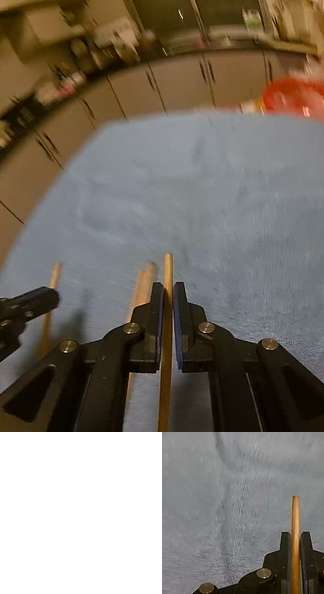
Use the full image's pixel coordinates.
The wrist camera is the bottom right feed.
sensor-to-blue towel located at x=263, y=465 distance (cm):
21.8
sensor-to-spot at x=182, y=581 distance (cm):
16.6
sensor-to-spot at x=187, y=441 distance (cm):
23.7
